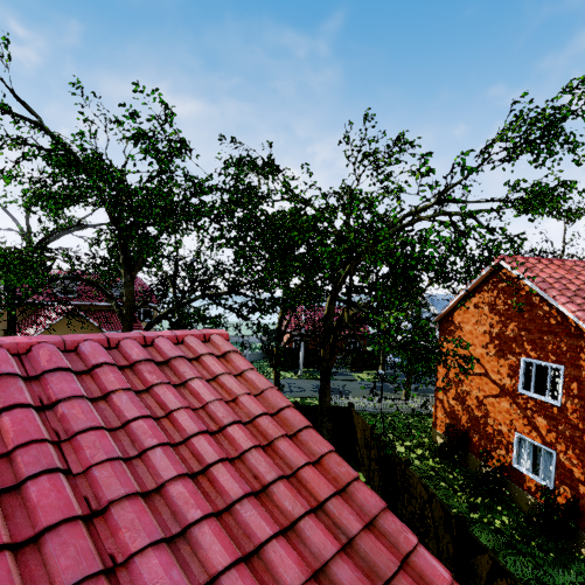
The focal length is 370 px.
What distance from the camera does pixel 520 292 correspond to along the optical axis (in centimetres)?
1541

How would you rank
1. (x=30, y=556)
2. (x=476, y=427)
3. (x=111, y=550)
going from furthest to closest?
1. (x=476, y=427)
2. (x=111, y=550)
3. (x=30, y=556)

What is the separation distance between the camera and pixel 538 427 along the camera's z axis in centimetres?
1379

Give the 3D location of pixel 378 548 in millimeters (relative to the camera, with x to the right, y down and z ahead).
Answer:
(962, 2870, 4025)

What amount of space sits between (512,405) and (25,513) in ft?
55.5

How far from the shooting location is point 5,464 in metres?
3.07

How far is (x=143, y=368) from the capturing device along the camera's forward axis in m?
4.95

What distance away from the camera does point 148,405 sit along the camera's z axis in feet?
14.6

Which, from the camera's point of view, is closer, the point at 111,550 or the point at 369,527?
the point at 111,550

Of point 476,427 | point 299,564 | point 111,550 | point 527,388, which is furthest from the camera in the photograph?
point 476,427

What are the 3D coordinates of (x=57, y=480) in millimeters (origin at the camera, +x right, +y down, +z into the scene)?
(-2045, 1639, 3080)

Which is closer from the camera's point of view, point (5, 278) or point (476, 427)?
point (5, 278)

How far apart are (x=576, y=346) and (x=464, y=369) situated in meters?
3.51

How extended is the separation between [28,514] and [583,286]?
57.1 ft

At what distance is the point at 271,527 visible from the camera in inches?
142

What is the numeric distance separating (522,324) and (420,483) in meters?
7.99

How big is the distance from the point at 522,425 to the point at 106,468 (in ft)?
52.3

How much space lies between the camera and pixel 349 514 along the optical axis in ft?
14.0

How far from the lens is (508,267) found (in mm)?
15783

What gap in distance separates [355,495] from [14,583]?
11.8 feet

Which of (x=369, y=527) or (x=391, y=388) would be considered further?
(x=391, y=388)

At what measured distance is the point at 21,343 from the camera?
436cm

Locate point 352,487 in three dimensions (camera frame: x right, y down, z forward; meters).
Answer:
(0.77, 2.56, 4.74)
